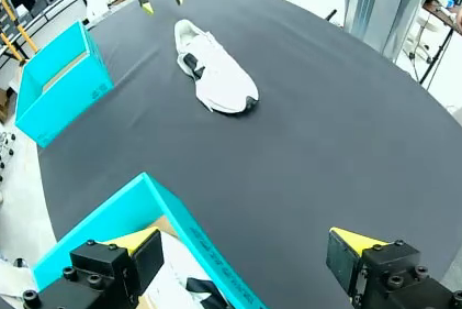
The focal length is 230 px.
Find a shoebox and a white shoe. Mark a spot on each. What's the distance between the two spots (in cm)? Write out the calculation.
Shoebox: pixel (66, 77), depth ≈ 44.0 cm
White shoe: pixel (224, 88), depth ≈ 45.5 cm
Difference in the image plane ≈ 41.7 cm
Depth difference = 45.5 − 44.0 = 1.5 cm
Distance = √(difference in the image plane² + depth difference²) = √(41.7² + 1.5²) = 41.7 cm
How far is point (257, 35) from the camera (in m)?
0.620
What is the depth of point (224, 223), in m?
0.385
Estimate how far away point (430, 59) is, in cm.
151.4
